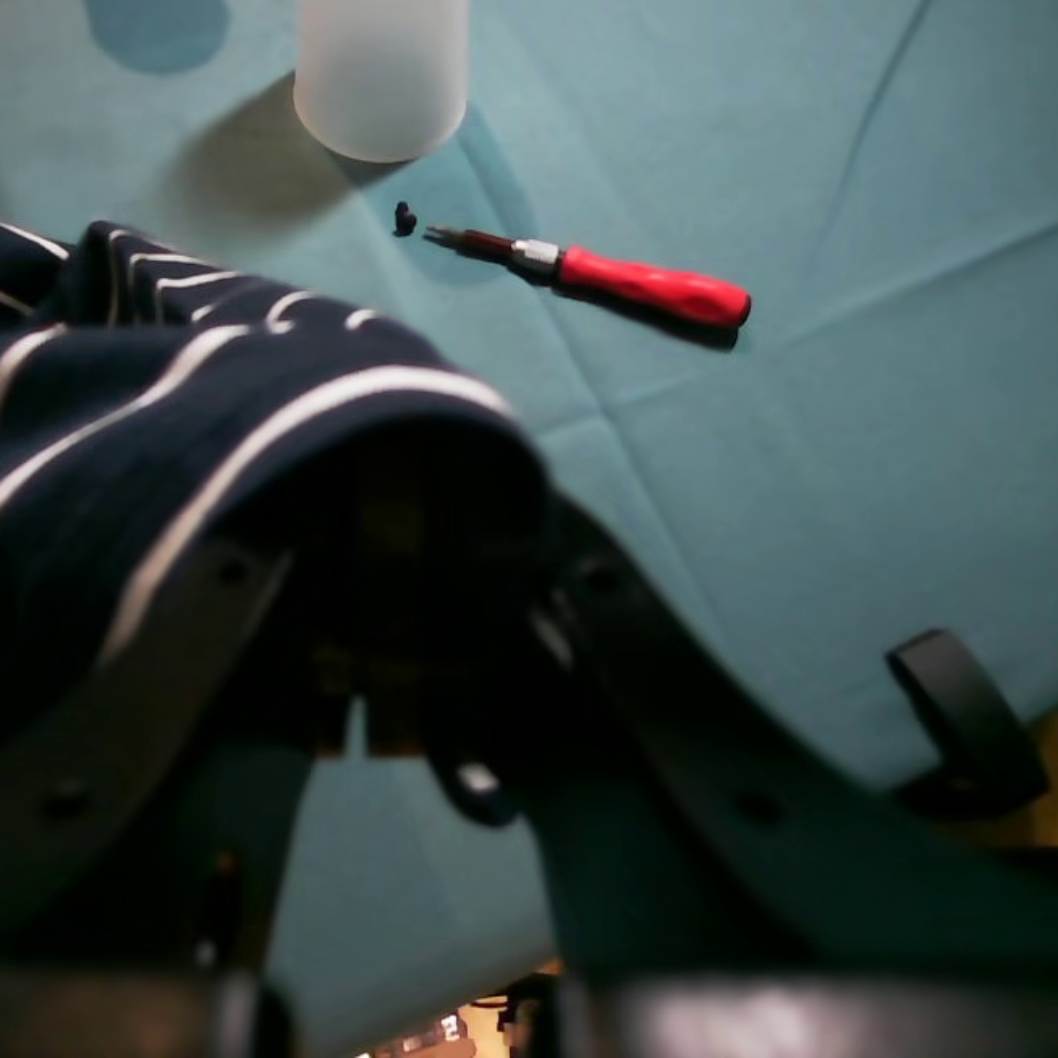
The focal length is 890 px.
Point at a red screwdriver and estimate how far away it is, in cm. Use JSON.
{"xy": [641, 283], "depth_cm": 38.1}
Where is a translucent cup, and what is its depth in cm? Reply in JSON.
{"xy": [380, 21], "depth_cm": 36.5}
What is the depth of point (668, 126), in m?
0.43
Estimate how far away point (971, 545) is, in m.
0.35
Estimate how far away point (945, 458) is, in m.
0.37
